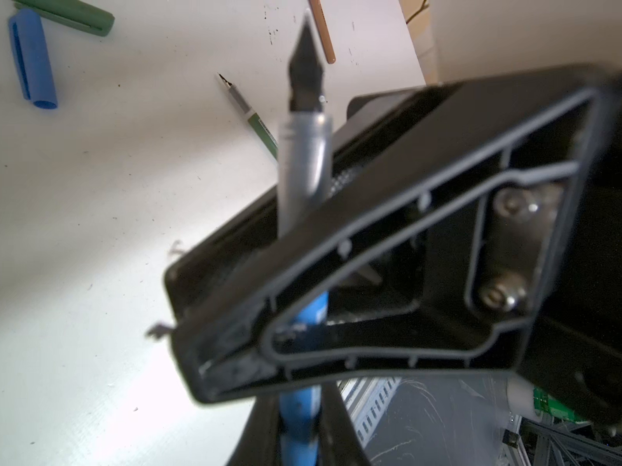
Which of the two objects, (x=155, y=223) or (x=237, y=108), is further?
(x=237, y=108)

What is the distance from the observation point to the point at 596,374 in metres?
0.06

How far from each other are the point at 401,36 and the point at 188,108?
434 millimetres

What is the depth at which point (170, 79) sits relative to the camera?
0.22 m

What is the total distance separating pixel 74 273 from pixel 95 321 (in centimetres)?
3.5

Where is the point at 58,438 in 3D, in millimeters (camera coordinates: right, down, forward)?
(-165, 126, 162)

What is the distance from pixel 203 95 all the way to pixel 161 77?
35 mm

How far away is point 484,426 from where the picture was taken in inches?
21.19

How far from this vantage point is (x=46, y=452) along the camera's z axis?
159 millimetres

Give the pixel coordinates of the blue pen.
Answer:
(303, 169)

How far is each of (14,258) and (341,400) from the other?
0.21 m

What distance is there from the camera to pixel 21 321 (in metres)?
0.16

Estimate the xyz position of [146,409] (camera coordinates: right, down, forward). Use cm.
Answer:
(-12.6, 12.6, 19.3)

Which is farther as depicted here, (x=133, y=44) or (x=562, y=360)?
(x=133, y=44)

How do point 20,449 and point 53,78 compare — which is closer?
point 20,449

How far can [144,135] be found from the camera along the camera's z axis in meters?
0.21

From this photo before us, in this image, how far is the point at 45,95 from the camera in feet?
0.54

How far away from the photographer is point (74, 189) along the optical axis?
0.18 meters
